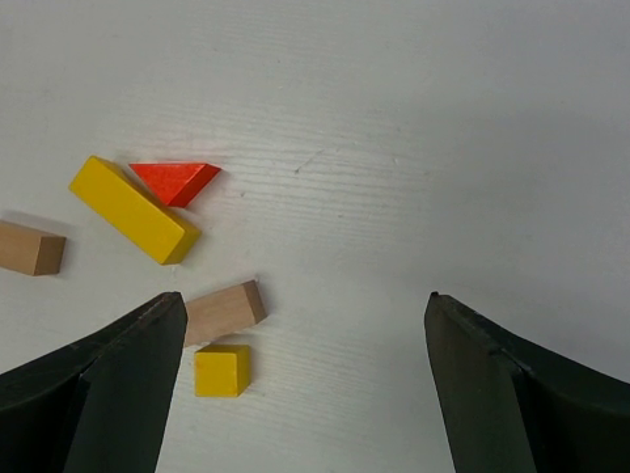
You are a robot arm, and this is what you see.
(1) How long would a straight line from the tan cuboid at pixel [225, 311] to the red wedge at pixel [176, 180] be (centimetres)? Answer in JSON.
Solution: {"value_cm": 7.8}
(2) Find the distance between the tan cuboid at pixel [225, 311] and the camera. Report lengths in centimetres. Answer in JSON.
Solution: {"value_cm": 28.4}
(3) How far from point [372, 397] is the yellow cube at pixel [222, 370] (centimetres)? Answer in JSON.
Solution: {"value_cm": 8.7}
(4) Please tell me the depth of the red wedge at pixel [176, 180] as seen from the camera. Report lengths in centimetres. Answer in JSON.
Solution: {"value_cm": 28.7}
(5) How far from the camera would you say point [176, 467] is (centimetres)? Answer in JSON.
Solution: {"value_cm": 31.3}
(6) Depth reading at point [11, 186] (centimetres)? Answer in JSON.
Solution: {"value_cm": 32.8}
(7) What's the z-distance of the yellow cube at pixel [222, 370] from the camera (centimetres)? Answer in JSON.
Solution: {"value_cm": 28.4}
(8) From where this photo was taken, how far away is point [440, 423] (centimetres)? Answer in JSON.
Solution: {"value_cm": 29.2}
